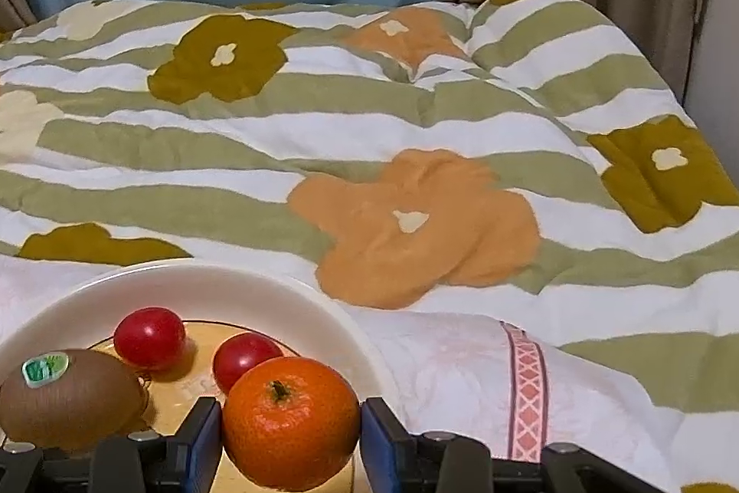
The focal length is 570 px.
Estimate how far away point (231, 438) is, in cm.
13.1
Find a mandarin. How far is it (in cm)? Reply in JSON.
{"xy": [289, 422], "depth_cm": 12.7}
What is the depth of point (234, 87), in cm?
81.7
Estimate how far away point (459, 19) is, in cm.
102.2
